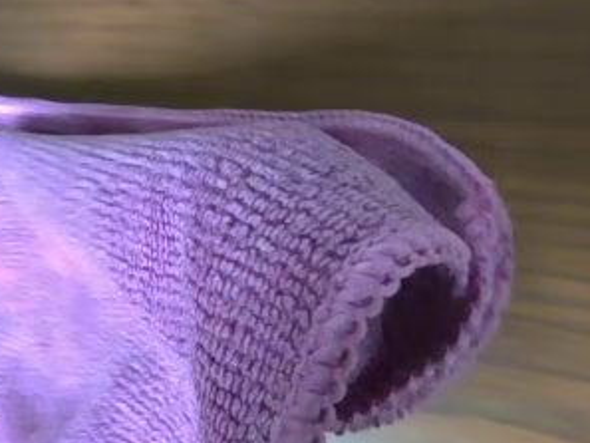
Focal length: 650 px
> What's the distance between the spot at pixel (410, 46) and the spot at pixel (136, 118)? In inches, please.
3.1 inches
> What's the depth of the spot at pixel (410, 46) in this frame? In inches, please.
6.7 inches
> Can you measure the spot at pixel (30, 296) to the spot at pixel (199, 6)? In inches, please.
3.8 inches
> Between the spot at pixel (547, 88) and the spot at pixel (342, 108), what's the distance? In inches, please.
2.0 inches
> Is the spot at pixel (199, 6) in excess of 4.7 inches from the lens?
yes
> Need depth of the spot at pixel (547, 88) from the camera. In inches, please.
6.4 inches
